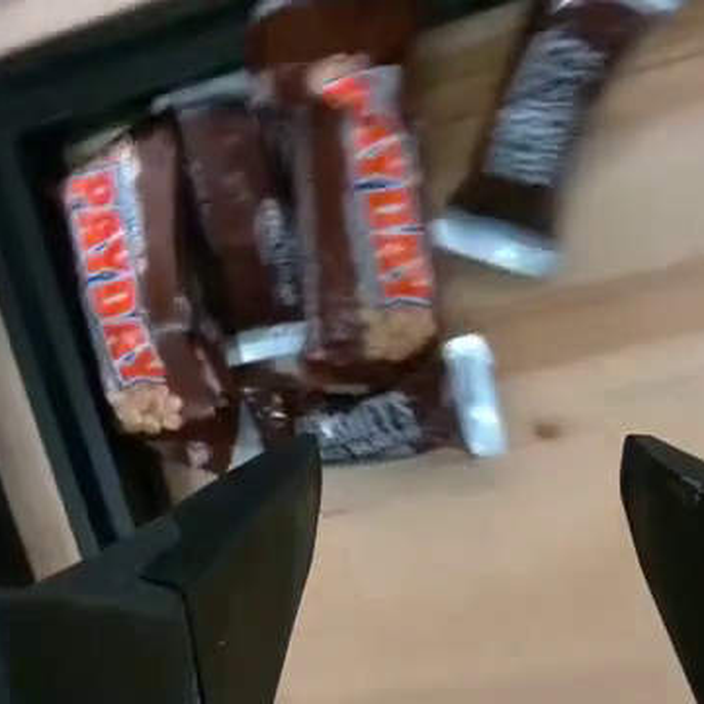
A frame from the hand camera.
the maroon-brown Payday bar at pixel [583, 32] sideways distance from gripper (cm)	right by 3.0
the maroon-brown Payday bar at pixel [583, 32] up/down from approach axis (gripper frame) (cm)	up by 7.8
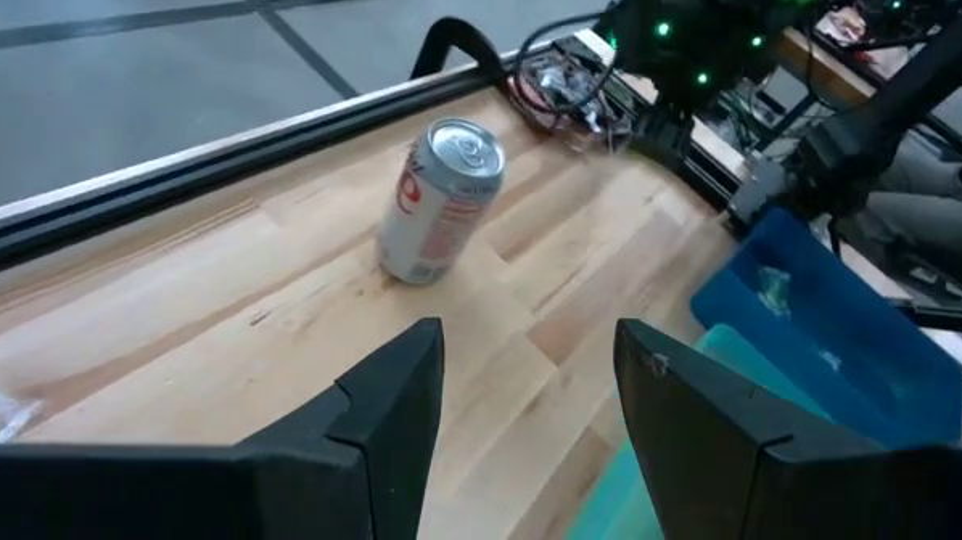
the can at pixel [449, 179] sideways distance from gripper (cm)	left by 3.5
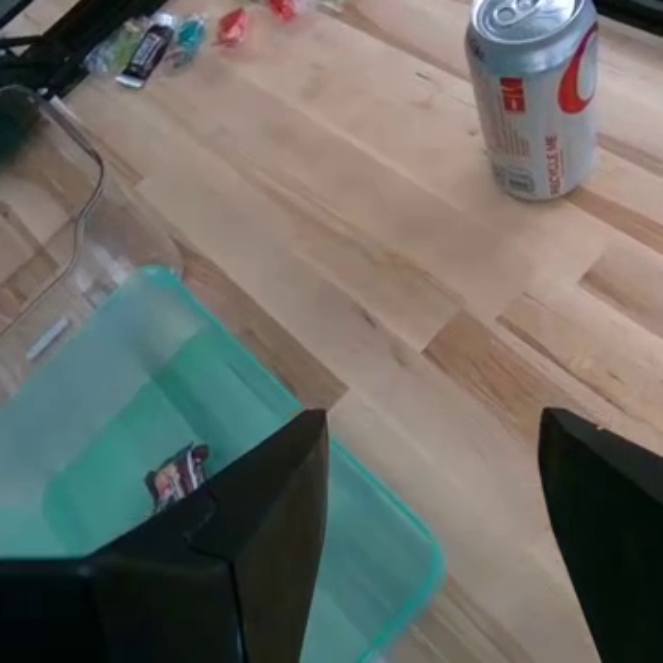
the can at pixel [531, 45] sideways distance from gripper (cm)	right by 5.6
